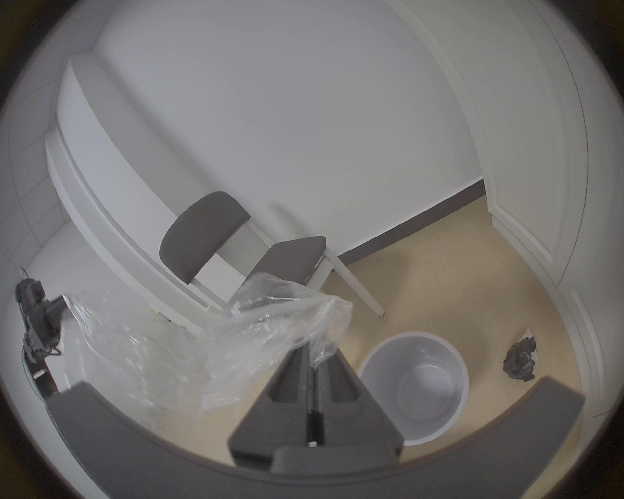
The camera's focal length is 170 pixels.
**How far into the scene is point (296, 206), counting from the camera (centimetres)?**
81.7 centimetres

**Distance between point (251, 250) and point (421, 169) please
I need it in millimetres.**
921 millimetres

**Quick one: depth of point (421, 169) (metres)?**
0.607 metres

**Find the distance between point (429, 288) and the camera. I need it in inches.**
22.1 inches

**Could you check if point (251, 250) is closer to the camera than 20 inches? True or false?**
false

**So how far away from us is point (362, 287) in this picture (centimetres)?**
55.3 centimetres

